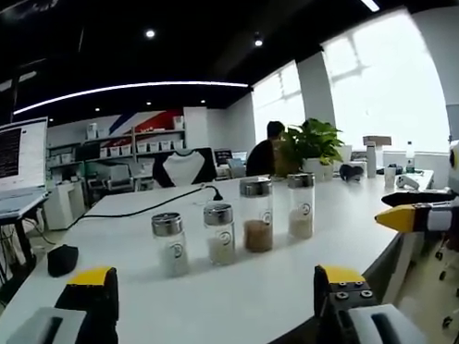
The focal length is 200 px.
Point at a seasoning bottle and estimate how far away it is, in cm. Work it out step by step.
Pixel: (254, 190)
Opposite edges: (241, 215), (272, 214)
Span in the image = √((272 − 241)² + (215 − 214)²) = 31 px
Physical span ≈ 5.1 cm
Depth = focal length × physical span / span in the image = 200 × 5.1 / 31 = 32.9 cm
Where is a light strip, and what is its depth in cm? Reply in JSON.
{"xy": [191, 82], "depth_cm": 364.7}
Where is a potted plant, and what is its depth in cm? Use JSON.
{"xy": [310, 143], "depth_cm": 101.1}
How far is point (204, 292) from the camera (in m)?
0.220
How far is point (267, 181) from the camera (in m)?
0.309
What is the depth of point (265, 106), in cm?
403.2
